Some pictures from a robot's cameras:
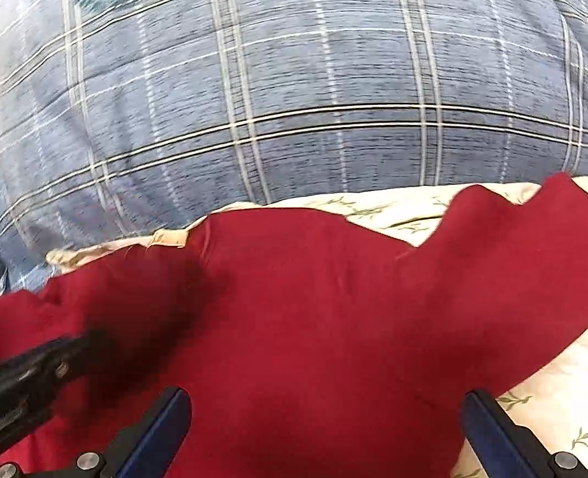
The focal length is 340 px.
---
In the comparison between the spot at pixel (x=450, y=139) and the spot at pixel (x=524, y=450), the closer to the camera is the spot at pixel (x=524, y=450).
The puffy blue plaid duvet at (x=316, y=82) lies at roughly 0.25 m from the camera.
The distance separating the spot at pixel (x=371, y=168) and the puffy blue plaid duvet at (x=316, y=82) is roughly 0.09 m.
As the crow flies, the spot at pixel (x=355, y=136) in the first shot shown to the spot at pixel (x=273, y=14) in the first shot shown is 0.13 m.
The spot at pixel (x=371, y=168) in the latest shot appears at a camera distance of 0.29 m.
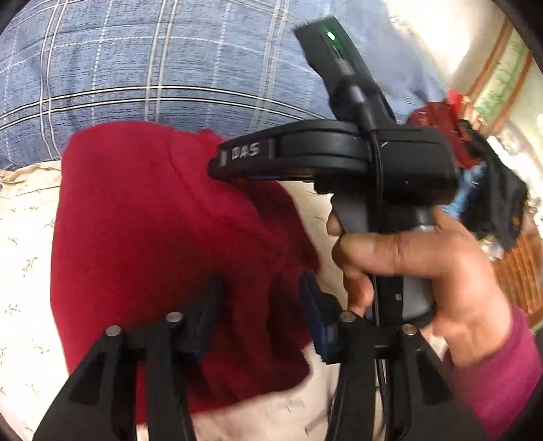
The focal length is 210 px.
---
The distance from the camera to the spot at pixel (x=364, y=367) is 0.05 m.
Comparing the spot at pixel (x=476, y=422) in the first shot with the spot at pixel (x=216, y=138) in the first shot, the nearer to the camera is the spot at pixel (x=476, y=422) in the first shot.
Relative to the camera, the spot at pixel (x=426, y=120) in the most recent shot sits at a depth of 0.41 m.
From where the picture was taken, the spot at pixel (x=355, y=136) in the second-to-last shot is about 0.27 m away.
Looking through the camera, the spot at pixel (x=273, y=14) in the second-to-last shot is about 0.23 m away.
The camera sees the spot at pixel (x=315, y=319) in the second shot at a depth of 0.09 m.
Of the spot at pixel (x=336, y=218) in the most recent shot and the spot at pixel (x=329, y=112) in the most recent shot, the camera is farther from the spot at pixel (x=329, y=112) in the most recent shot.
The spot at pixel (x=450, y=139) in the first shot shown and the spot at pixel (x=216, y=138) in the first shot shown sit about 0.20 m from each other.
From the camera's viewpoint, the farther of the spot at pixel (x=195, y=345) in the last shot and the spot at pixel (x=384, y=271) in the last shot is the spot at pixel (x=384, y=271) in the last shot.
